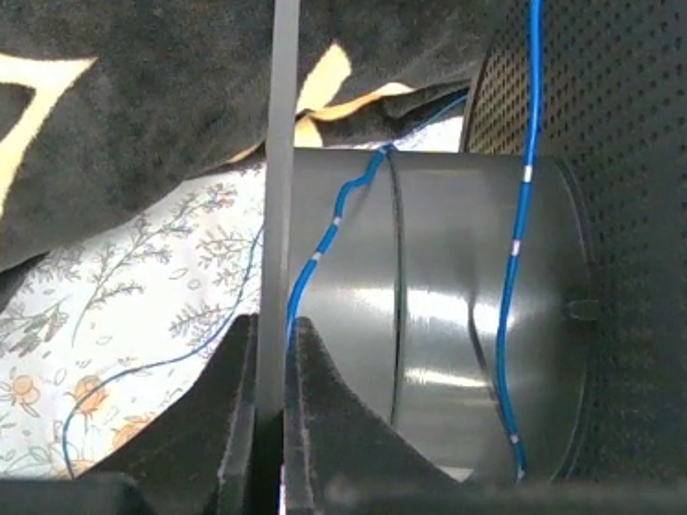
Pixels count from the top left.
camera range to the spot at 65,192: 37.6 cm.
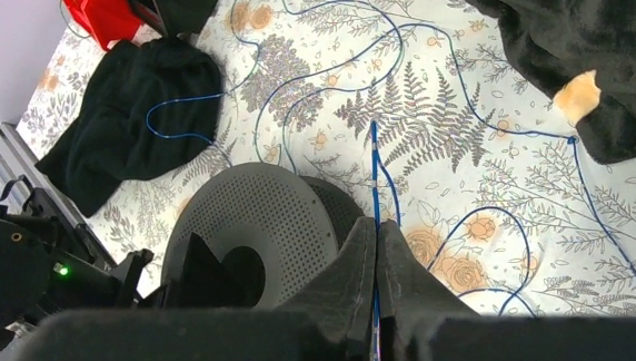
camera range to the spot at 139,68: 60.7 cm.
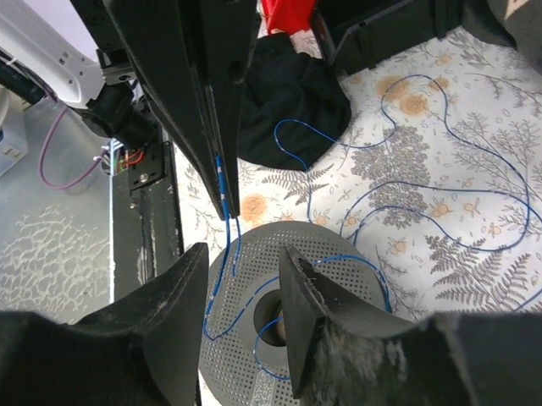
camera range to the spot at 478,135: 42.0 cm.
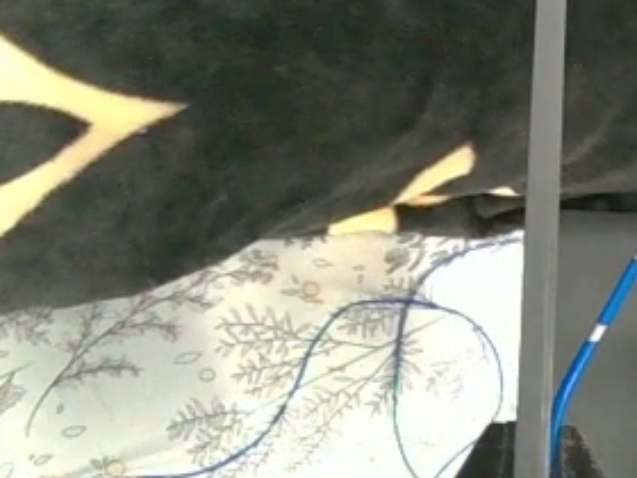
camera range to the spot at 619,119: 40.2 cm.
